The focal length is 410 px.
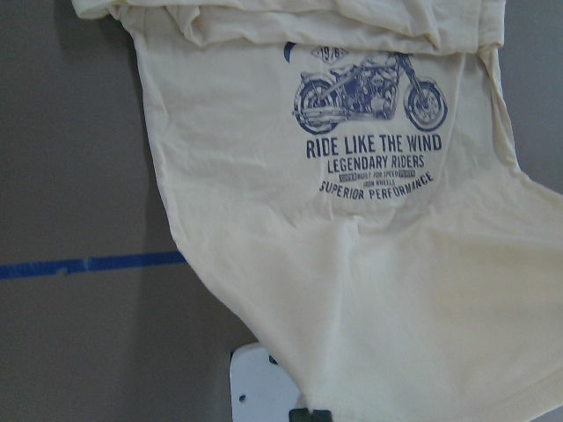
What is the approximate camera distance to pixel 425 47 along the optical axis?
0.407 metres

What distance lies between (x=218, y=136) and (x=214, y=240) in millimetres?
86

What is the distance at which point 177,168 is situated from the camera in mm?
329

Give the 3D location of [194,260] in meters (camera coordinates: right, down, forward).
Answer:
(-0.065, 0.035, 0.306)

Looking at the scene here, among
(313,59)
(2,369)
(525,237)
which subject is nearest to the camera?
(2,369)

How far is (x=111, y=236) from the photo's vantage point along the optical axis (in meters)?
0.320

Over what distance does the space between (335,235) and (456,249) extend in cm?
13.6

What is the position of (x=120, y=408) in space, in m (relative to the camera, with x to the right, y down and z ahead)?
(-0.128, 0.155, 0.324)

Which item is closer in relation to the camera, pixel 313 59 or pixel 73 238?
pixel 73 238

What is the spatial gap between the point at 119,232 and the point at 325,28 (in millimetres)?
252

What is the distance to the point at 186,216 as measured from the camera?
12.89 inches

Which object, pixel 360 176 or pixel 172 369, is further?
pixel 360 176

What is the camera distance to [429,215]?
415 millimetres

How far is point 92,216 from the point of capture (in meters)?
0.315

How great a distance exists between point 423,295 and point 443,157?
15.5 cm

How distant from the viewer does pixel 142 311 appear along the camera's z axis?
32.6 centimetres

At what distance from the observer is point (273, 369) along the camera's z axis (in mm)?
358

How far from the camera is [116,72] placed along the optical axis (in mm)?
317

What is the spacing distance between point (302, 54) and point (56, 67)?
0.199m

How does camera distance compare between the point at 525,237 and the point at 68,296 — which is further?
the point at 525,237

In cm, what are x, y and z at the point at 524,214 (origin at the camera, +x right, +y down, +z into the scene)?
(25.9, 0.2, 43.5)

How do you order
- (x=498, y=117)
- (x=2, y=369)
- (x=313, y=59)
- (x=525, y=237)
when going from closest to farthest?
(x=2, y=369)
(x=313, y=59)
(x=525, y=237)
(x=498, y=117)

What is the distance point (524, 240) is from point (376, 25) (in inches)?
10.15
